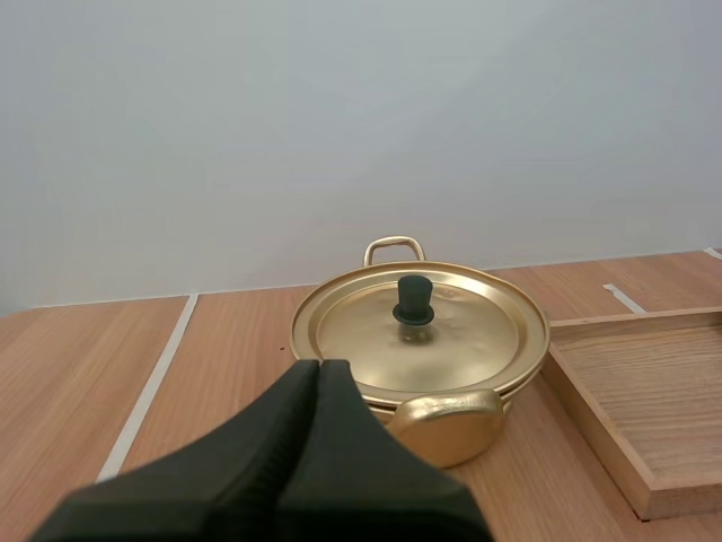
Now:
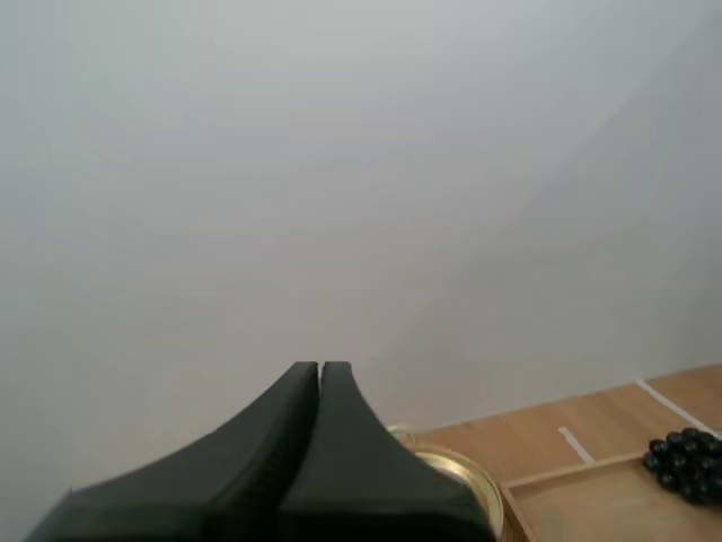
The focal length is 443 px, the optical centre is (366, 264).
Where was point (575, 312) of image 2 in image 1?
[639, 154]
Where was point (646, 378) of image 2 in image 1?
[715, 248]
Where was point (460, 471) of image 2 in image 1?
[485, 285]
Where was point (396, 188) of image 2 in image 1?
out of view
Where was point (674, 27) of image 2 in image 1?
out of view
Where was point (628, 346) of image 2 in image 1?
[694, 213]
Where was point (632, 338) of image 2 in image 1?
[700, 203]
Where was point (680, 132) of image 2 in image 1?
out of view
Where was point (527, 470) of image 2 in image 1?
[565, 317]
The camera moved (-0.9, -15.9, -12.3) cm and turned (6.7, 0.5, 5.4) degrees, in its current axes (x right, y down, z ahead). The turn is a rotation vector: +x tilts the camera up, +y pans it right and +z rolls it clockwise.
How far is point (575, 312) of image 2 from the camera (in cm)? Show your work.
Match in image 1: (639, 154)
Lens distortion: small
With the camera's turn undone = (639, 154) rotated by (-6.7, -0.5, -5.4) degrees = (618, 184)
Disparity in y = 184 - 312 = -128 px
Pixels from centre = 184 - 264 = -80 px
Depth = (focal length · move down - pixels from centre · move ahead) / disparity = (443 · (-15.9) - (-80) · (-12.3)) / (-128) = (-7043.7 - 984) / (-128) = -8027.7 / (-128) = 62.7 cm
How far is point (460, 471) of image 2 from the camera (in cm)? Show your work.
Match in image 1: (485, 285)
Lens distortion: small
With the camera's turn undone = (485, 285) rotated by (-6.7, -0.5, -5.4) degrees = (486, 326)
Disparity in y = 326 - 471 = -145 px
Pixels from centre = 326 - 264 = 62 px
Depth = (focal length · move down - pixels from centre · move ahead) / disparity = (443 · (-15.9) - 62 · (-12.3)) / (-145) = (-7043.7 - (-762.6)) / (-145) = -6281.1 / (-145) = 43.3 cm
